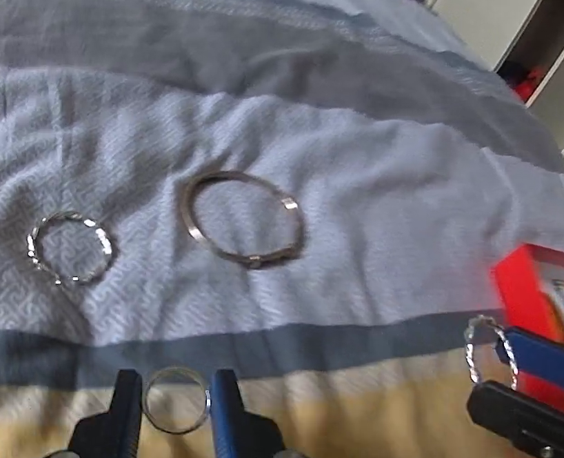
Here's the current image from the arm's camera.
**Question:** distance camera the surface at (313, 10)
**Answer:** The depth is 49.7 centimeters.

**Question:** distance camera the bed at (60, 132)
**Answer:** The depth is 20.7 centimeters.

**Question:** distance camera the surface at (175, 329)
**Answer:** The depth is 17.0 centimeters.

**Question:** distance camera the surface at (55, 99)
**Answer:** The depth is 21.9 centimeters.

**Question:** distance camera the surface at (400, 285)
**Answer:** The depth is 24.5 centimeters.

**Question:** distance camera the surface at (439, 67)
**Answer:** The depth is 57.4 centimeters.

